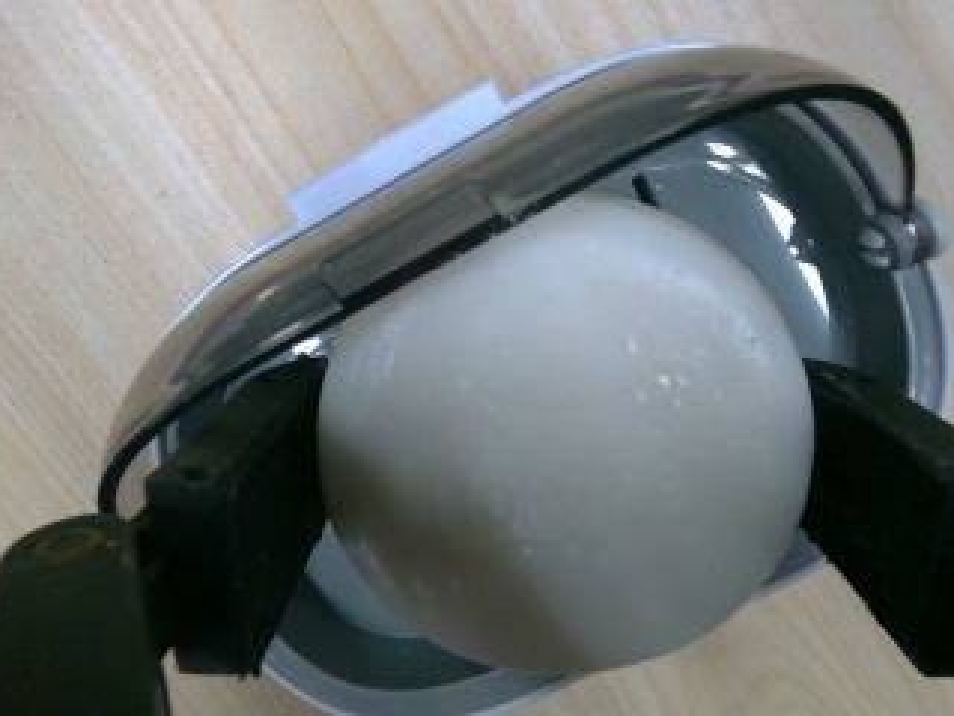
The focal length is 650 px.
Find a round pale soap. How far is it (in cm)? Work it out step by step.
Location: (564, 425)
Opposite edges: (359, 566), (788, 332)
Size in pixels = sqrt((788 - 359)^2 + (566 - 332)^2) = 489 px
Actual size ≈ 6.1 cm
Distance from the camera = focal length * actual size / size in pixels = 650 * 6.1 / 489 = 8.1 cm
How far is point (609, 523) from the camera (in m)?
0.077
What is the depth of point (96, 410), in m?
0.150
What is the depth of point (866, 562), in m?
0.079
